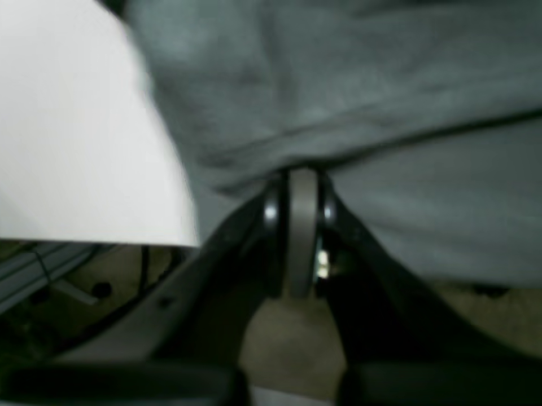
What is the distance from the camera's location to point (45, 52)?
0.501 feet

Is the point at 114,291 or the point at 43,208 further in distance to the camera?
the point at 114,291

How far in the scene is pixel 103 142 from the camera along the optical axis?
159mm

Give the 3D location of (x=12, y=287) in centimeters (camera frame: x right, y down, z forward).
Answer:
(-39.2, 13.0, 49.4)

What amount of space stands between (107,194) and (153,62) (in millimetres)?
79

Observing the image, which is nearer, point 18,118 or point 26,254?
point 18,118

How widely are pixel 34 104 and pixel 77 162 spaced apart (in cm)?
3.5

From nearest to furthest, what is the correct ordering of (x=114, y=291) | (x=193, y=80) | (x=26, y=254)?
(x=193, y=80) → (x=26, y=254) → (x=114, y=291)

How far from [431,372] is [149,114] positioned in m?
0.14

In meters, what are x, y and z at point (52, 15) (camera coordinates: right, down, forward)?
(-0.096, -0.083, 0.143)

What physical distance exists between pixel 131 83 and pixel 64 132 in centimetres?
5.6

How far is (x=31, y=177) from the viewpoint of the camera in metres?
0.19

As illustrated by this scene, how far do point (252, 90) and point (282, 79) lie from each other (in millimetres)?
13

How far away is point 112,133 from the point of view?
6.09 inches

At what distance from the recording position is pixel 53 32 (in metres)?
0.15

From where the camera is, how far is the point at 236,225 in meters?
0.09

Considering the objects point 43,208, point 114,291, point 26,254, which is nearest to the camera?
point 43,208

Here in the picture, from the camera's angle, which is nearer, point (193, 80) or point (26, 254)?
point (193, 80)

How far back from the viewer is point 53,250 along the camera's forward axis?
0.52 m

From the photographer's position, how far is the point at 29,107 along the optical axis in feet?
0.56

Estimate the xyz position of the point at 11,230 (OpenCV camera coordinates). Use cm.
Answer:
(-17.2, 1.9, 21.6)

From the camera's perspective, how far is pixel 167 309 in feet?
0.20
